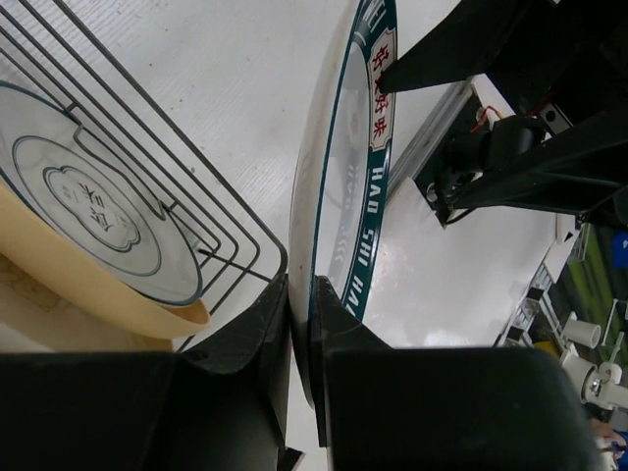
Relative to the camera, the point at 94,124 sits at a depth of 32 cm.
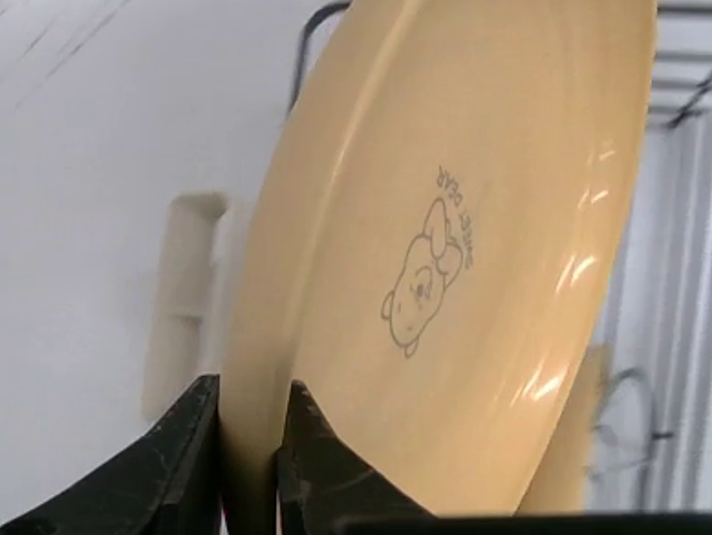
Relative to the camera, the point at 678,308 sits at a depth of 45 cm.
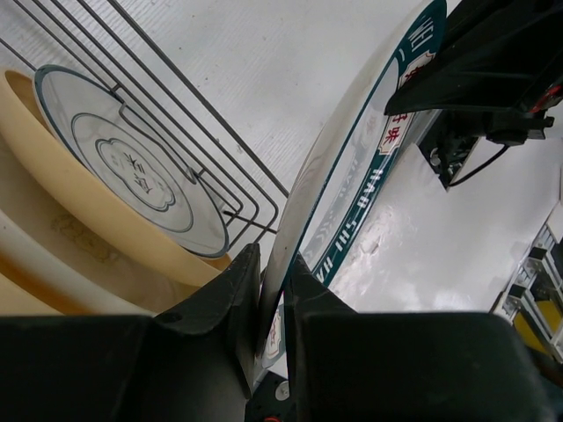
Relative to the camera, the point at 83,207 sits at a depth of 16 cm.
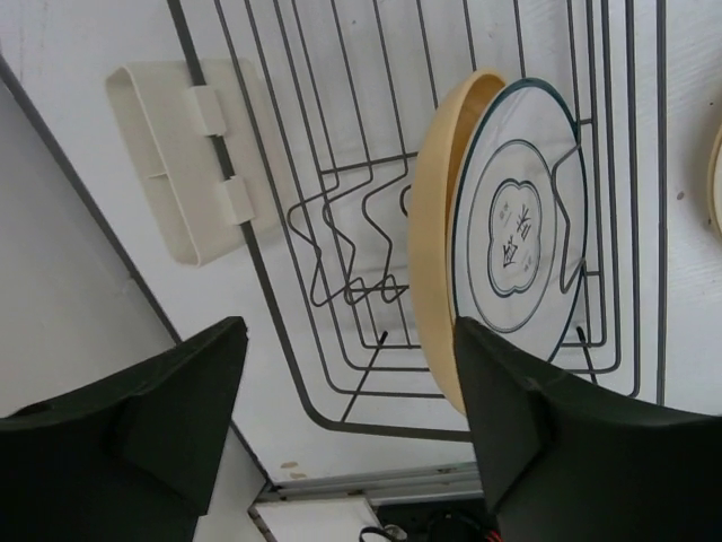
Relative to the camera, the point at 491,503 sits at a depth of 11 cm.
